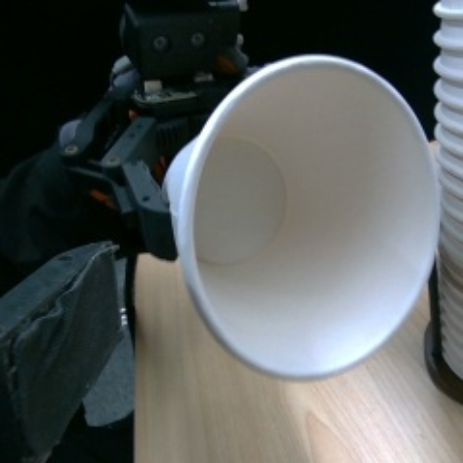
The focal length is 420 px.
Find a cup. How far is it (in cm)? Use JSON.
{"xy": [315, 222], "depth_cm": 18.5}
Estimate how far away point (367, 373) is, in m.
0.320
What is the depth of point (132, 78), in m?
0.220
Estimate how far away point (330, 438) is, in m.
0.282
